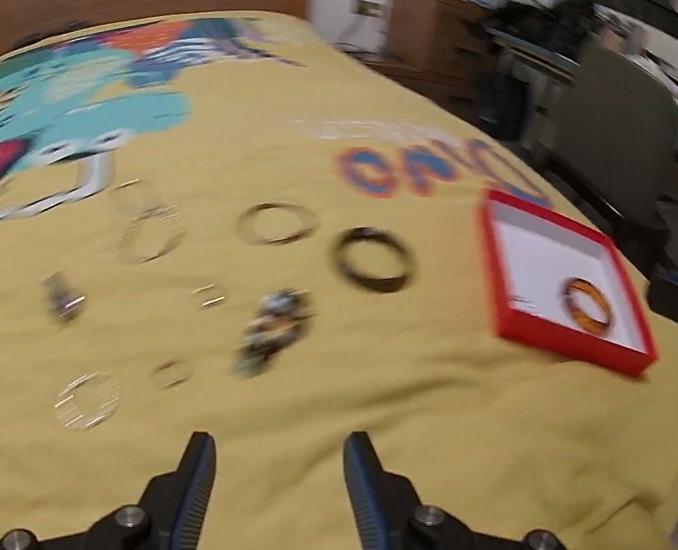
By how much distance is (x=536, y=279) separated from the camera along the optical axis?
41.0 cm

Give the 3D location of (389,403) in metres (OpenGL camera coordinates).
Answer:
(0.037, -0.088, -0.260)

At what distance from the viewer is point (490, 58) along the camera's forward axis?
1.709m

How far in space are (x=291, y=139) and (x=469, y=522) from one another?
50.6cm

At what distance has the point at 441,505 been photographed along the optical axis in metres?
0.208

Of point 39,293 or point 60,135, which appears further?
point 60,135

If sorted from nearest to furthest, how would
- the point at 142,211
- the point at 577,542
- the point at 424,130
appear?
the point at 577,542
the point at 142,211
the point at 424,130

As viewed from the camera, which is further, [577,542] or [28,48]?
[28,48]

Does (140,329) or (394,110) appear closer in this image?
(140,329)

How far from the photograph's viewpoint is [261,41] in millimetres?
1144

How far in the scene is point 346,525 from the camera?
19.3 cm

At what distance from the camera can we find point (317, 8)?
5.350ft

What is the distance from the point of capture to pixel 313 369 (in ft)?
0.882

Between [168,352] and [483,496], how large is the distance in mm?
242

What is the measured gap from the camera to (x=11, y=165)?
429mm

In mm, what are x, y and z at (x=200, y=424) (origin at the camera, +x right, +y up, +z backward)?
(-87, -94, -224)

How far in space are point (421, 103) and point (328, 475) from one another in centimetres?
85.6

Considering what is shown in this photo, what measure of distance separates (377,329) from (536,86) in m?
2.009

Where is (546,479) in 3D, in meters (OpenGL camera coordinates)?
(0.153, -0.134, -0.221)

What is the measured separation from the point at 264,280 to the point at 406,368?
13.6 cm

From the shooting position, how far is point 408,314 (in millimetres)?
324

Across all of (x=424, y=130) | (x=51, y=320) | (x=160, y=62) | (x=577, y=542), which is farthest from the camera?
(x=160, y=62)

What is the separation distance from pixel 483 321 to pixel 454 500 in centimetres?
17.3
